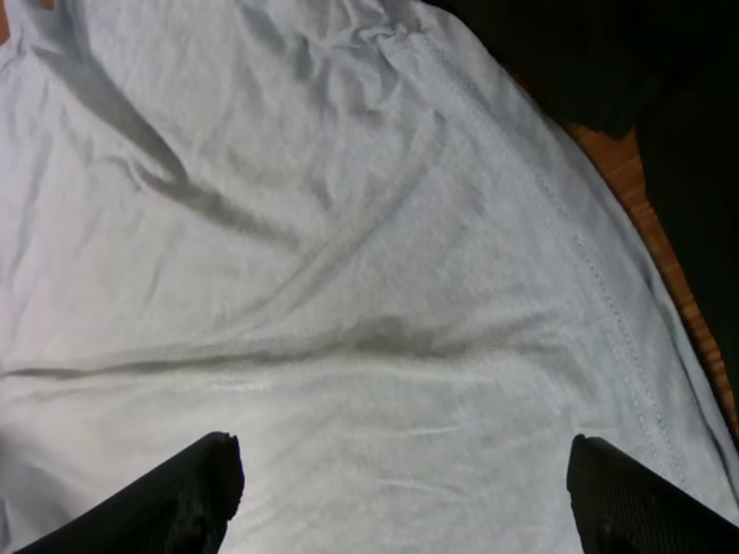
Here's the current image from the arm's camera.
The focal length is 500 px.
For this image, determine the depth of the flat cloth at [302, 231].
25.2 cm or so.
What is the depth value of the spot at [576, 411]?
It's 19.2 cm away.
What depth does the camera see the spot at [578, 39] at?
The spot at [578, 39] sits about 14.8 cm away.
When you look at this photo, can you tell me which of the two, the spot at [264, 320] or the spot at [498, 182], is positioned farther away from the camera that took it?
The spot at [264, 320], by depth.
What's the camera depth reading for the spot at [648, 191]?
Approximately 15.9 cm.
